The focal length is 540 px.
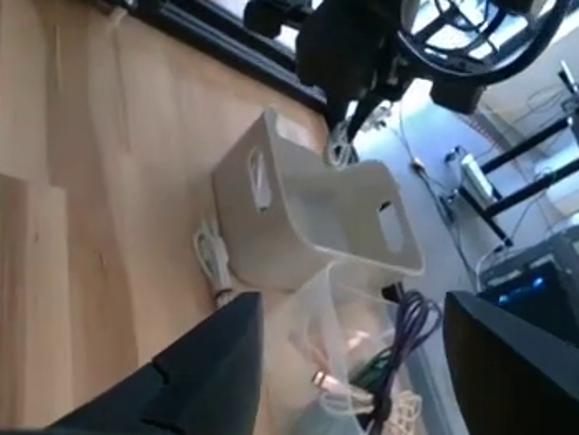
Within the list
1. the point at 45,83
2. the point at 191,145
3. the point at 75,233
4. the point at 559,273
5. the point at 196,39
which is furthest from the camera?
the point at 559,273

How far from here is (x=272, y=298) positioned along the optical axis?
0.467m

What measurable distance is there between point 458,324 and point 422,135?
3.756 m

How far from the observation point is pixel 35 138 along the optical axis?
1.226 ft

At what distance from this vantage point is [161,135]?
47.0 centimetres

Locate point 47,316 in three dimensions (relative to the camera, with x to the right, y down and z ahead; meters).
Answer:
(-0.141, 0.057, 0.317)

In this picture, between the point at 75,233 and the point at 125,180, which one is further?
the point at 125,180

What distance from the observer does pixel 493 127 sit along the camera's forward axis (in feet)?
14.004

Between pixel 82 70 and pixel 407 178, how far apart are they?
288.1 centimetres

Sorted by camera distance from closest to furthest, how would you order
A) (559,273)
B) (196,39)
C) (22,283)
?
(22,283)
(196,39)
(559,273)

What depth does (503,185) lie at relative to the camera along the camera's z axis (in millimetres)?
3799

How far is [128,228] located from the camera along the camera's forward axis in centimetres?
39.3

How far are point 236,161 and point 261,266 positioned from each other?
0.094 metres

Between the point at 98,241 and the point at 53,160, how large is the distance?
0.065 meters

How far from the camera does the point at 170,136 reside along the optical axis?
47.6 cm

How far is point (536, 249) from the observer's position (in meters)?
3.059

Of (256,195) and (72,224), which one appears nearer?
(72,224)

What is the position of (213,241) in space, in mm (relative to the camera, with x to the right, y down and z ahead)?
(-62, 20, 447)

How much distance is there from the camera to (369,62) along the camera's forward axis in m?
0.335

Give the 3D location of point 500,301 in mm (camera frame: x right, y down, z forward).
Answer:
(1170, 464, 2935)

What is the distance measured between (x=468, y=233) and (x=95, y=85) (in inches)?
128.38

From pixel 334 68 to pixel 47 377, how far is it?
0.249 metres

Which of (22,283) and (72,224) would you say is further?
(72,224)
